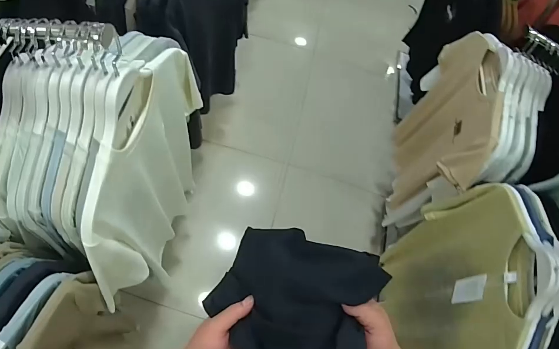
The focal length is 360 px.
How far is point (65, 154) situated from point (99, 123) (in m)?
0.079

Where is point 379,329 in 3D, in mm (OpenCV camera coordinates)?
(123, 174, 384)

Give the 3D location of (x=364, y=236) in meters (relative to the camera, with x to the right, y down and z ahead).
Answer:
(0.372, 0.259, 1.524)

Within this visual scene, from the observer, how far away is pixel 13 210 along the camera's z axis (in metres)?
0.482

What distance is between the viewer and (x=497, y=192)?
0.703 meters

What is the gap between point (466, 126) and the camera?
866mm

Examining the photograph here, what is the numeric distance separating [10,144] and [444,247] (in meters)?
0.985

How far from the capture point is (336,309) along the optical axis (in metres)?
0.377

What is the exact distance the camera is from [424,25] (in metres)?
1.279

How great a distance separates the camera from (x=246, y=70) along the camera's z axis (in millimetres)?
1859

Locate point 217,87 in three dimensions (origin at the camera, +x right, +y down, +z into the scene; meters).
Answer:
(-0.217, -0.319, 1.276)

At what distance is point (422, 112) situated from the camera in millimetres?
1099

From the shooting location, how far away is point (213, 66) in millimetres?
1128

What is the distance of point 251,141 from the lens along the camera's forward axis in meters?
1.645
